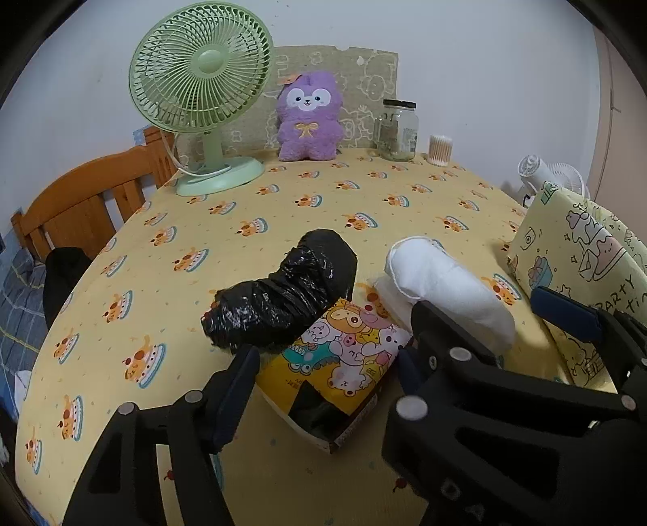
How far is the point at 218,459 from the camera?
0.09 m

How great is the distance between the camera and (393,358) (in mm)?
110

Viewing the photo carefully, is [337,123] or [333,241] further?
[337,123]

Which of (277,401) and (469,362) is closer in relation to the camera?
(469,362)

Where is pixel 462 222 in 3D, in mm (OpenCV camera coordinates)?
(170, -76, 272)

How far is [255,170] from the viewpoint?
0.40 meters

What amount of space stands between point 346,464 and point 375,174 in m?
0.42

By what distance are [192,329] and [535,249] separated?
0.28m

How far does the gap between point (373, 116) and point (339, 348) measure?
0.60 m

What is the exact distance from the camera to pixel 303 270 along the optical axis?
0.15 metres

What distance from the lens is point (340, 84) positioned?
0.45 meters

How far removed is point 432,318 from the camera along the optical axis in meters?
0.09

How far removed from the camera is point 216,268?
20.6 cm

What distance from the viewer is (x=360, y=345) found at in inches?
4.49

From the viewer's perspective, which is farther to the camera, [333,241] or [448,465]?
[333,241]

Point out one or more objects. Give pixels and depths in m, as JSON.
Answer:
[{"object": "table", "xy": [364, 202], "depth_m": 0.301}, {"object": "tissue pack", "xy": [338, 356], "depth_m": 0.110}]

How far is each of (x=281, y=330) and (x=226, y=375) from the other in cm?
5.4

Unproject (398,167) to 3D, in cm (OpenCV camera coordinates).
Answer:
(14.3, -22.7, 43.9)
